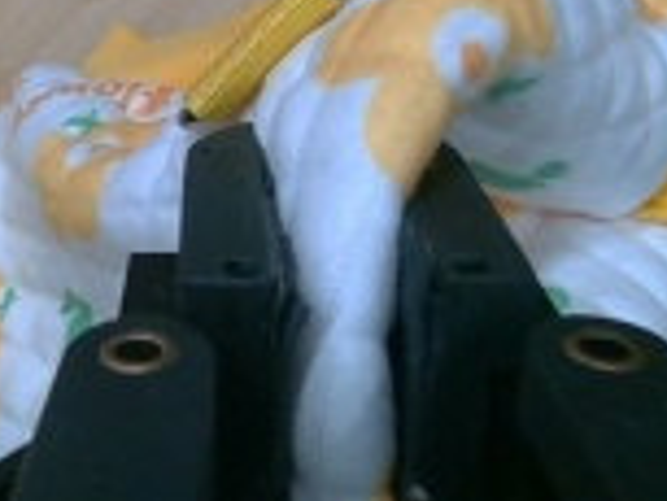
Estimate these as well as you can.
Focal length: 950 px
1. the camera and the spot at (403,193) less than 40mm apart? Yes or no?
no
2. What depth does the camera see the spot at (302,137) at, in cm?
9.6cm
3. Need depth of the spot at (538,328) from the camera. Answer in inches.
3.1in
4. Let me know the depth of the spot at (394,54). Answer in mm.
93mm
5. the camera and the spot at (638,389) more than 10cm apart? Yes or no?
no
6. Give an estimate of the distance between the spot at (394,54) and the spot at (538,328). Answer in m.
0.031m
